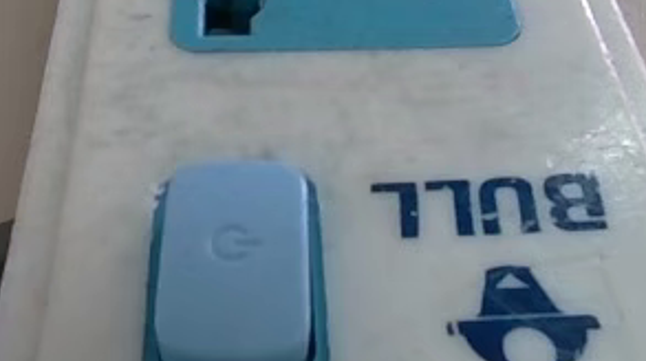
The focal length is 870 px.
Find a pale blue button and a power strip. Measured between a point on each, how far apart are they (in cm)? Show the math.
Pale blue button: pixel (234, 232), depth ≈ 6.3 cm
Power strip: pixel (375, 353), depth ≈ 6.0 cm
Gap across the image ≈ 1.3 cm
Depth gap = 6.3 − 6.0 = 0.3 cm
Straight-line distance = √(gap across the image² + depth gap²) = √(1.3² + 0.3²) = 1.3 cm
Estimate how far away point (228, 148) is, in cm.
7.1
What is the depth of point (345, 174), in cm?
6.9
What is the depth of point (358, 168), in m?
0.069
